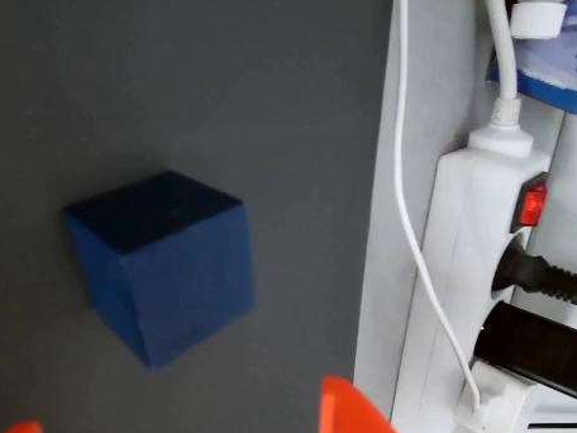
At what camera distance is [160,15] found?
5.39 inches

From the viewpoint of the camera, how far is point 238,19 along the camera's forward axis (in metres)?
0.158

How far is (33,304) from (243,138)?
0.094m

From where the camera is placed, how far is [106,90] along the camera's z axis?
0.432 ft

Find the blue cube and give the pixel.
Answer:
[162, 282]

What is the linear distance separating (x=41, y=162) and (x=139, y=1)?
0.182 feet

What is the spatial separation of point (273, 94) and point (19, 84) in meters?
0.094

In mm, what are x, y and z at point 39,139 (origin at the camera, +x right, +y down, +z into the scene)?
(-70, -21, 122)

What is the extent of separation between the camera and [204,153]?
0.538ft

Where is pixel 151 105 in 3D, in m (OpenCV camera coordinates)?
(-0.045, -0.036, 0.143)

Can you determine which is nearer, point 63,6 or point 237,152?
point 63,6

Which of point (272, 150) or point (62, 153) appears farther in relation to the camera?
point (272, 150)

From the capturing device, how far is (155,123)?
146 millimetres

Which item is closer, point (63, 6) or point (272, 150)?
point (63, 6)

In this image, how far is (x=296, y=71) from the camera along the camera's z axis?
0.187 metres

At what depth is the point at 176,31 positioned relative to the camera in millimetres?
142

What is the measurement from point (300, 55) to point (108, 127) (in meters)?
0.088

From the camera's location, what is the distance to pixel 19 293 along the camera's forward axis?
129 millimetres
